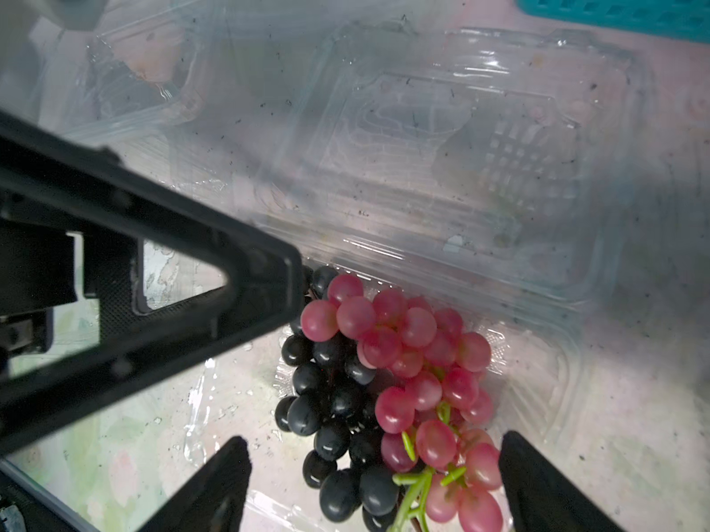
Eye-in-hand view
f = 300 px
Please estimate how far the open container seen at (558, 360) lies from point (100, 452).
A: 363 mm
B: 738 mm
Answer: A
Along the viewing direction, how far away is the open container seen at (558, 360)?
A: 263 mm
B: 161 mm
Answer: B
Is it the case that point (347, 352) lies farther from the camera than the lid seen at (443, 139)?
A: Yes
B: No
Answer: B
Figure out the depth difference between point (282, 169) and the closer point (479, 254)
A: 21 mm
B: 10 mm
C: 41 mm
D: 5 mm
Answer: C
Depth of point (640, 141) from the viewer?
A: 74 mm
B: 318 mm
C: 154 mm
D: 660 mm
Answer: C
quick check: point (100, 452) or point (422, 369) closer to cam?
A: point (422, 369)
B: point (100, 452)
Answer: A
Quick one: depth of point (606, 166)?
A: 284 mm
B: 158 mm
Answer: B
